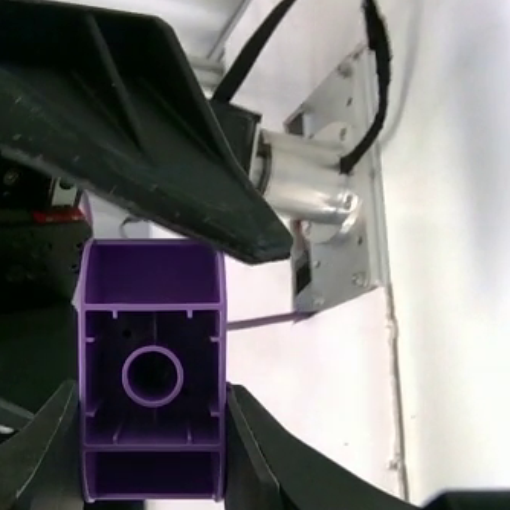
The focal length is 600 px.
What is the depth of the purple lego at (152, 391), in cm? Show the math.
Real size ≈ 5.9 cm
Edge pixels: (152, 240), (152, 497)
Size in pixels = 497 - 240 = 257 px
Depth = focal length * real size / size in pixels = 600 * 5.9 / 257 = 13.8 cm
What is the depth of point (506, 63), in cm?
34.6
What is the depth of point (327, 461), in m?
0.09
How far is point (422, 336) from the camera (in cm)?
39.4
